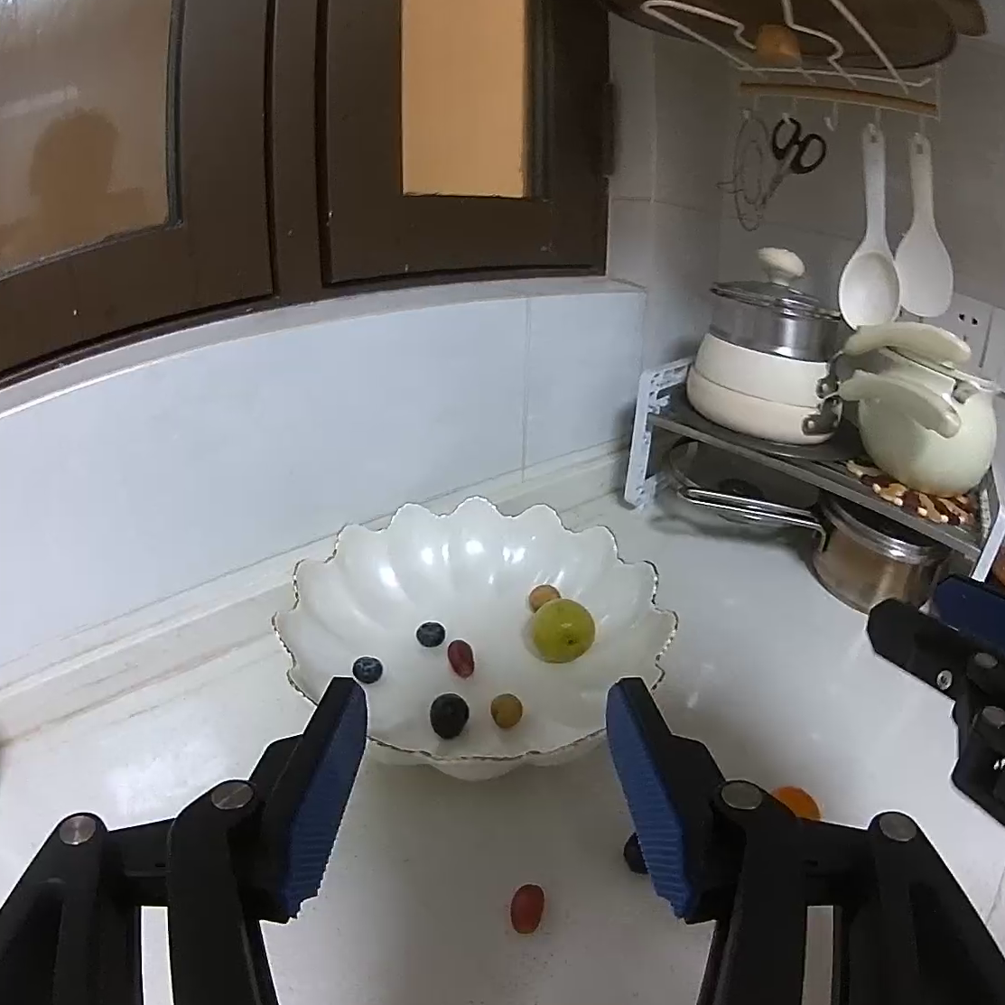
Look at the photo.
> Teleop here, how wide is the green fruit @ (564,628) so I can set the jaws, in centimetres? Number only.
4.7
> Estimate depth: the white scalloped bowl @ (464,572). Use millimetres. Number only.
497
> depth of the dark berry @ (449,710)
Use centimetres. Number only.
35.5
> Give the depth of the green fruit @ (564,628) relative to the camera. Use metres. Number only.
0.402
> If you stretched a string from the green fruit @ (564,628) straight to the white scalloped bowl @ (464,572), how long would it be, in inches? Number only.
5.1
